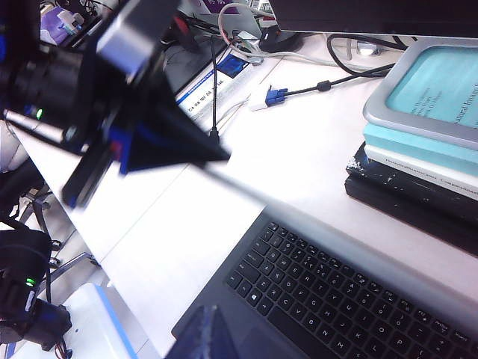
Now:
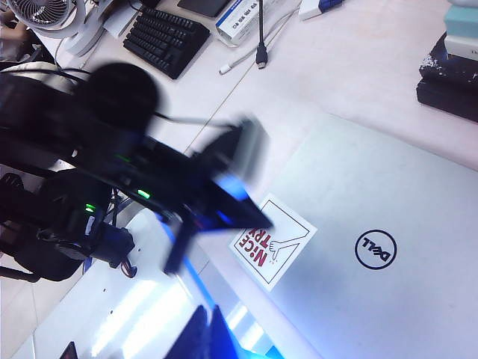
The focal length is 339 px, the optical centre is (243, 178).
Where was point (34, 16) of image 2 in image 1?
out of view
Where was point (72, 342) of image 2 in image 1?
out of view
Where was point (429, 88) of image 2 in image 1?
[355, 185]
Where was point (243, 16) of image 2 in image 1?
[198, 101]
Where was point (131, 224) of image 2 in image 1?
[69, 300]
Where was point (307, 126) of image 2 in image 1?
[253, 207]
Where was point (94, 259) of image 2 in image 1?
[24, 341]
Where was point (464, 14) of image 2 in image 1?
[379, 131]
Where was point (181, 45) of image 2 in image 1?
hidden
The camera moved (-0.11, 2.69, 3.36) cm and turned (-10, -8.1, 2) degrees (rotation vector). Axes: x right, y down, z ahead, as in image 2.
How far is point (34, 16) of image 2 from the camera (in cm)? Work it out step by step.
Match in image 1: out of view, so can't triangulate
Estimated depth: about 109.1 cm
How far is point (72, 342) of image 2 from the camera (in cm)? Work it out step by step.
Match in image 1: out of view, so can't triangulate
Estimated depth: about 58.0 cm
